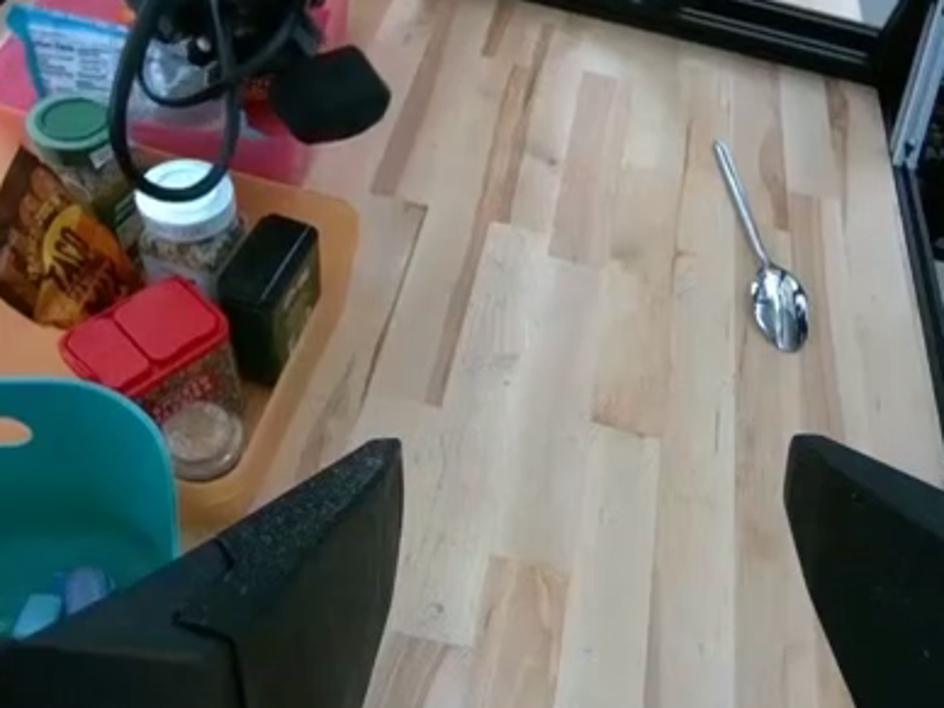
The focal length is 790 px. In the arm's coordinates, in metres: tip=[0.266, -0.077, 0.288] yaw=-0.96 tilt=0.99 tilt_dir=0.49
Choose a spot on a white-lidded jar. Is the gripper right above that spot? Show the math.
White-lidded jar: pixel (183, 215)
Spot straight below the gripper: below the picture
Gap right in the picture ≈ -0.140 m
Gap up in the picture ≈ 0.215 m
Picture right, in the arm's axes = (cos(yaw), sin(yaw)) = (cos(-0.96), sin(-0.96)) = (0.574, -0.819)
Picture up, in the arm's axes = (-sin(yaw), cos(yaw)) = (0.819, 0.574)
Move = gap right × picture right + gap up × picture up = -0.140 × (0.574, -0.819) + 0.215 × (0.819, 0.574) = (0.096, 0.238) m
Target = tip + move = (0.266, -0.077) + (0.096, 0.238) = (0.362, 0.161) m
Distance to move = √(0.096² + 0.238²) = 0.257 m
Lined up (within 0.02 m)? 0.257 ≥ 0.02, so no
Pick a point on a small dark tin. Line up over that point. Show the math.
Small dark tin: pixel (271, 290)
Spot straight below the gripper: below the picture
Gap right in the picture ≈ -0.097 m
Gap up in the picture ≈ 0.194 m
Picture right, in the arm's axes = (cos(yaw), sin(yaw)) = (cos(-0.96), sin(-0.96)) = (0.574, -0.819)
Picture up, in the arm's axes = (-sin(yaw), cos(yaw)) = (0.819, 0.574)
Move = gap right × picture right + gap up × picture up = -0.097 × (0.574, -0.819) + 0.194 × (0.819, 0.574) = (0.103, 0.191) m
Target = tip + move = (0.266, -0.077) + (0.103, 0.191) = (0.369, 0.114) m
Distance to move = √(0.103² + 0.191²) = 0.217 m
Lined up to begin with (within 0.02 m)? 0.217 ≥ 0.02, so no
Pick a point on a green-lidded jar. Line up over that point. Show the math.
Green-lidded jar: pixel (71, 137)
Spot straight below the gripper: below the picture
Gap right in the picture ≈ -0.205 m
Gap up in the picture ≈ 0.258 m
Picture right, in the arm's axes = (cos(yaw), sin(yaw)) = (cos(-0.96), sin(-0.96)) = (0.574, -0.819)
Picture up, in the arm's axes = (-sin(yaw), cos(yaw)) = (0.819, 0.574)
Move = gap right × picture right + gap up × picture up = -0.205 × (0.574, -0.819) + 0.258 × (0.819, 0.574) = (0.094, 0.316) m
Target = tip + move = (0.266, -0.077) + (0.094, 0.316) = (0.360, 0.239) m
Distance to move = √(0.094² + 0.316²) = 0.330 m
Lined up to begin with (within 0.02 m)? 0.330 ≥ 0.02, so no
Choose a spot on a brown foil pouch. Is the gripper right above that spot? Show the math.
Brown foil pouch: pixel (47, 259)
Spot straight below the gripper: below the picture
Gap right in the picture ≈ -0.203 m
Gap up in the picture ≈ 0.200 m
Picture right, in the arm's axes = (cos(yaw), sin(yaw)) = (cos(-0.96), sin(-0.96)) = (0.574, -0.819)
Picture up, in the arm's axes = (-sin(yaw), cos(yaw)) = (0.819, 0.574)
Move = gap right × picture right + gap up × picture up = -0.203 × (0.574, -0.819) + 0.200 × (0.819, 0.574) = (0.047, 0.281) m
Target = tip + move = (0.266, -0.077) + (0.047, 0.281) = (0.313, 0.204) m
Distance to move = √(0.047² + 0.281²) = 0.285 m
Lined up (within 0.02 m)? 0.285 ≥ 0.02, so no
